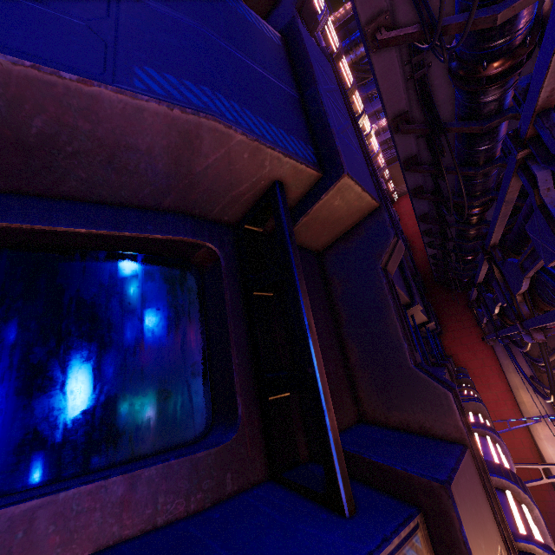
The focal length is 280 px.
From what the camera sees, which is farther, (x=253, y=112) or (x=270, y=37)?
(x=270, y=37)

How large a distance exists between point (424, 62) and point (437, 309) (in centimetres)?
1806

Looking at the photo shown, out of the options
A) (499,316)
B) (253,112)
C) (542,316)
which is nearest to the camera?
(253,112)

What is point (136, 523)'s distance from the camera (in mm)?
997

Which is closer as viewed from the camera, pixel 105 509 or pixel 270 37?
pixel 105 509

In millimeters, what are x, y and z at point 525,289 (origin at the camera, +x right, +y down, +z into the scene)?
(5466, 258, 6105)

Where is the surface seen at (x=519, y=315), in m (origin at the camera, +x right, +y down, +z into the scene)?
(6.12, 0.95, 7.01)

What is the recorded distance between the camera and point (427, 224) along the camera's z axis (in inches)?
383

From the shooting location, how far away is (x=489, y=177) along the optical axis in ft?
21.6

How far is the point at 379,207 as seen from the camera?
77.6 inches

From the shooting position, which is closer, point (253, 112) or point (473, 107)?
point (253, 112)

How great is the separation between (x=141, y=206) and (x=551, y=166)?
14.5ft

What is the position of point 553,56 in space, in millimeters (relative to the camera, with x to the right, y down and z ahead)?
(2498, -1996, 2510)

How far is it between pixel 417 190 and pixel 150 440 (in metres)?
8.85

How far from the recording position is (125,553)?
914mm

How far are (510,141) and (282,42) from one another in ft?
11.4

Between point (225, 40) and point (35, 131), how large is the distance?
1.10 meters

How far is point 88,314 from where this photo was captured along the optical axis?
1.34 meters

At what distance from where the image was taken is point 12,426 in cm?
109

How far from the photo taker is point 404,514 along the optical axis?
107 centimetres

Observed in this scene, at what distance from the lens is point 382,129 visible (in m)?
32.8

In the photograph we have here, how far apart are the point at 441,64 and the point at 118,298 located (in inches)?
245

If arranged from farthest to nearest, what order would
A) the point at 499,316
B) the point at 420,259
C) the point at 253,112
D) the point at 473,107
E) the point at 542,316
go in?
the point at 420,259 → the point at 499,316 → the point at 542,316 → the point at 473,107 → the point at 253,112
